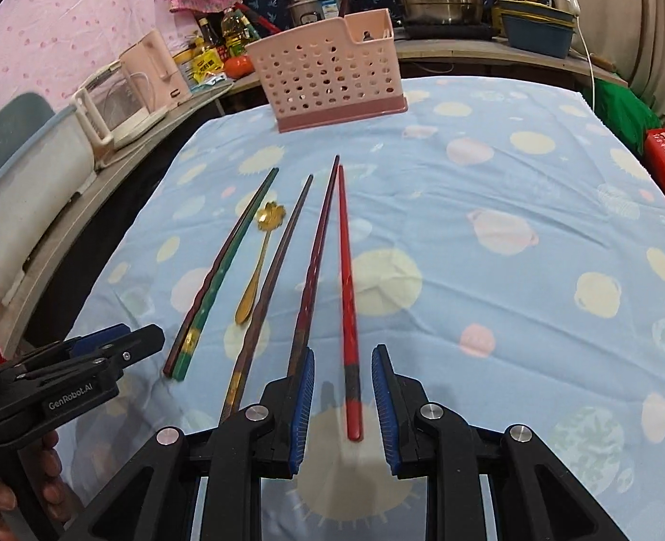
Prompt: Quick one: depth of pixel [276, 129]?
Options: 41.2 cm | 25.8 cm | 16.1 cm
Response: 41.2 cm

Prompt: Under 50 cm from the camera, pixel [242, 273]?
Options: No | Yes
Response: Yes

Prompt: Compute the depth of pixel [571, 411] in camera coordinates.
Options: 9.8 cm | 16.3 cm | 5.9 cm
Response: 9.8 cm

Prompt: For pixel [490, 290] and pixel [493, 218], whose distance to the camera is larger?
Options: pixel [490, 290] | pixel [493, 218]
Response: pixel [493, 218]

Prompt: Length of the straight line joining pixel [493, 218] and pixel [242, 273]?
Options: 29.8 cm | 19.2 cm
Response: 19.2 cm

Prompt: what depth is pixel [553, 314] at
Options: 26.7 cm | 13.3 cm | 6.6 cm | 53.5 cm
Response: 13.3 cm

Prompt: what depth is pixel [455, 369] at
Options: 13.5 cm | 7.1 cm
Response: 13.5 cm

